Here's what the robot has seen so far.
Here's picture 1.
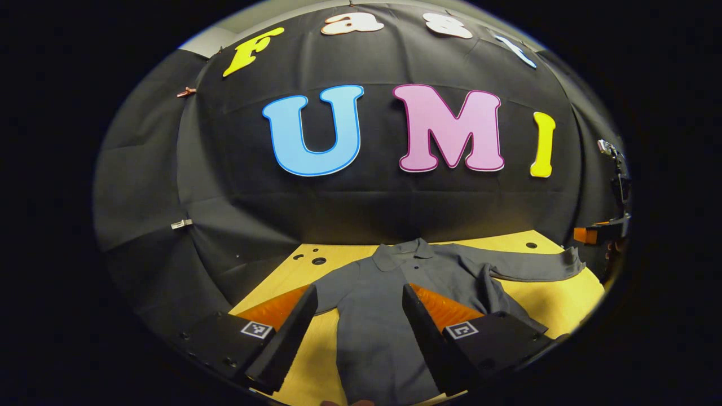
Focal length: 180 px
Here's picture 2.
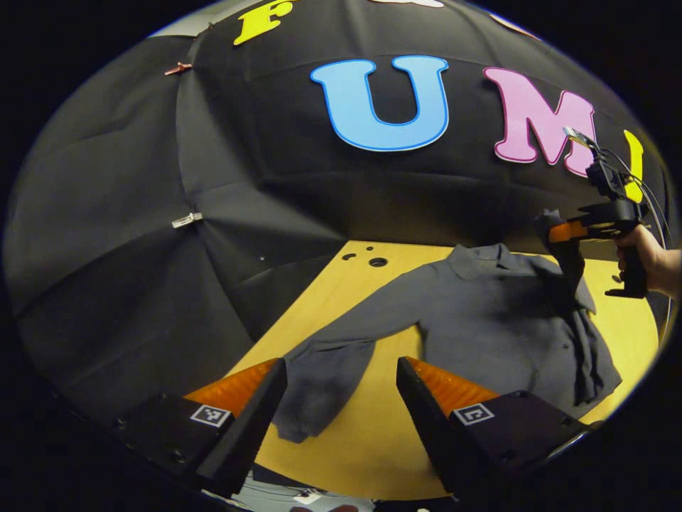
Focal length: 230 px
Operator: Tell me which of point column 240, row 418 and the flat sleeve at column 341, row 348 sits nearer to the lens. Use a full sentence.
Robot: Measured from the camera, the closer of point column 240, row 418 and the flat sleeve at column 341, row 348 is point column 240, row 418.
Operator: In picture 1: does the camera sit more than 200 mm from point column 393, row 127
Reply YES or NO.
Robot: YES
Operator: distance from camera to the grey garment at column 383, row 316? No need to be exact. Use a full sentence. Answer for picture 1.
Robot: As far as I can tell, the grey garment at column 383, row 316 is 315 mm from the camera.
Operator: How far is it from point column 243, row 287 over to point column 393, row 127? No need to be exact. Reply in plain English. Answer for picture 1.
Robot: Straight-line distance, point column 243, row 287 to point column 393, row 127: 957 mm.
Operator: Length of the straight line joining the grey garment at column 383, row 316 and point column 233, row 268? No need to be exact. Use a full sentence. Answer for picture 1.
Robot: As the crow flies, the grey garment at column 383, row 316 to point column 233, row 268 is 707 mm.
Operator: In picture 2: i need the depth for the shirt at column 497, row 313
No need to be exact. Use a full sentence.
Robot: In camera coordinates, the shirt at column 497, row 313 has a depth of 355 mm.
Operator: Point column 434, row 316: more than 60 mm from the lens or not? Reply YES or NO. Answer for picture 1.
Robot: YES
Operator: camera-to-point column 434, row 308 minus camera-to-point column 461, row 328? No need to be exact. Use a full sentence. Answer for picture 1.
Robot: The distance from the camera to point column 434, row 308 exceeds that to point column 461, row 328 by 36 mm.
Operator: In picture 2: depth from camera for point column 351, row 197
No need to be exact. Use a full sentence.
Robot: The estimated depth of point column 351, row 197 from the camera is 648 mm.
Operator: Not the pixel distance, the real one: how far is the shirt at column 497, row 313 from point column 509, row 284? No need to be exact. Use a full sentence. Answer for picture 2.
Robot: The real-world distance between the shirt at column 497, row 313 and point column 509, row 284 is approximately 137 mm.
